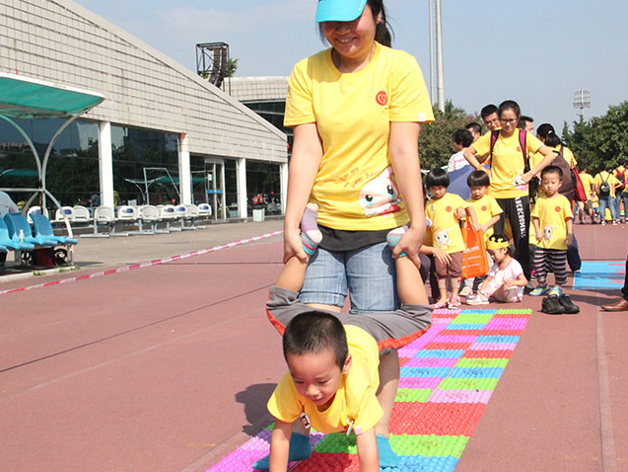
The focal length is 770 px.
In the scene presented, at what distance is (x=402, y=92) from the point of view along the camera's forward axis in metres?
3.42

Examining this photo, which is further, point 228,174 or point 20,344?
point 228,174

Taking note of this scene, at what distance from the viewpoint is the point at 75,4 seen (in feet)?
77.0

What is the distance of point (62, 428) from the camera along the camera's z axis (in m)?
4.05

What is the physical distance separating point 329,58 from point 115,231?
2318cm

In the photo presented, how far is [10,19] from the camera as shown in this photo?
808 inches

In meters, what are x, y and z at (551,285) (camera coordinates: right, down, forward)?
(2.91, 0.61, 9.38)

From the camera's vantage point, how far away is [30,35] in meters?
21.3

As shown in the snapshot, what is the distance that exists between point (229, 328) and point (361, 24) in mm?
4149

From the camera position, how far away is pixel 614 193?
24315mm

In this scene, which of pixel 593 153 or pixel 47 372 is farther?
pixel 593 153

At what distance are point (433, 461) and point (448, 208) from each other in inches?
189

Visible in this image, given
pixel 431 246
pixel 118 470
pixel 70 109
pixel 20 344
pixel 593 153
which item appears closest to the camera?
pixel 118 470

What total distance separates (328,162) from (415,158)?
15.7 inches

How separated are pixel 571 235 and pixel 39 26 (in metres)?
18.2

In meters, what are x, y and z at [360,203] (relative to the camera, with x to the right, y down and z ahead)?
(0.21, -0.14, 3.45)

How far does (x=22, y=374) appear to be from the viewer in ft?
17.6

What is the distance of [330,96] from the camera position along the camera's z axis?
3.45 m

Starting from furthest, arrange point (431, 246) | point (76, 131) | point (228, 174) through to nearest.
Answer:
1. point (228, 174)
2. point (76, 131)
3. point (431, 246)

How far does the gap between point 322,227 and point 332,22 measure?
0.91 metres

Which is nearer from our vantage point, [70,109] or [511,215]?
[511,215]

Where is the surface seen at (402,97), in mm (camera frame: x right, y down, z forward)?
(397, -620, 3425)

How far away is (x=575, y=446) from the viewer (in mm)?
3530
